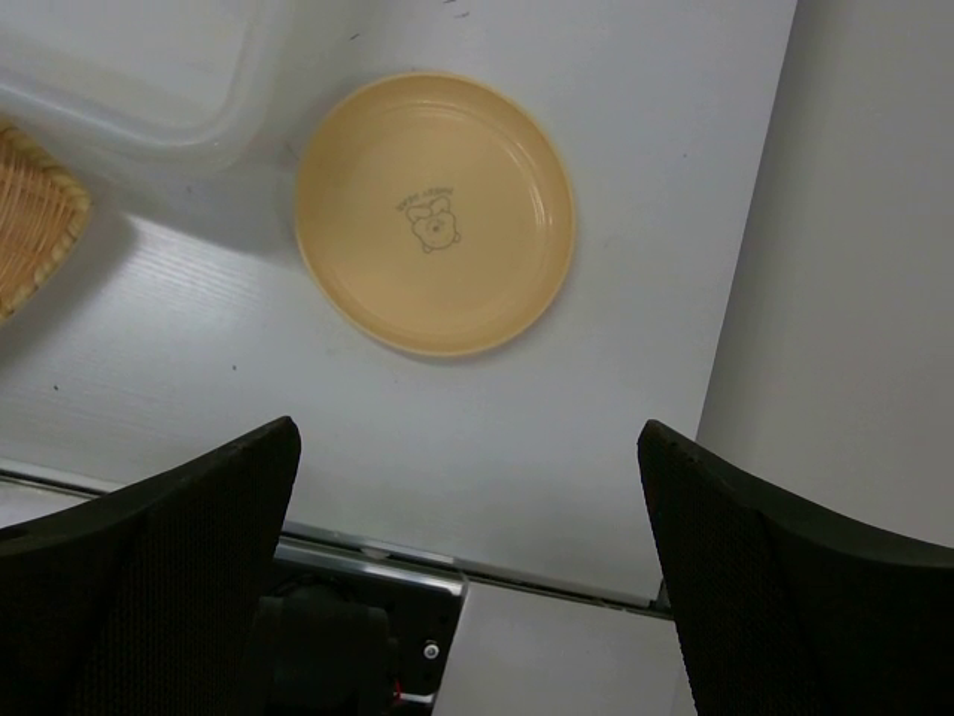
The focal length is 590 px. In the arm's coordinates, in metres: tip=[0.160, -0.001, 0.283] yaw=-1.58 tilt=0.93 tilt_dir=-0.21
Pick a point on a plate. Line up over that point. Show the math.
Plate: pixel (436, 220)
Going straight down, the gripper lands at: (385, 393)
Gap right in the image ≈ 0.035 m
Gap up in the image ≈ 0.125 m
Image right, in the arm's axes = (cos(yaw), sin(yaw)) = (cos(-1.58), sin(-1.58)) = (-0.009, -1.000)
Image up, in the arm's axes = (-sin(yaw), cos(yaw)) = (1.000, -0.009)
Move = gap right × image right + gap up × image up = 0.035 × (-0.009, -1.000) + 0.125 × (1.000, -0.009) = (0.125, -0.036) m
Target = tip + move = (0.160, -0.001) + (0.125, -0.036) = (0.285, -0.037) m
Length of the move = √(0.125² + (-0.036)²) = 0.130 m
Lined up already (within 0.02 m)? 0.130 ≥ 0.02, so no
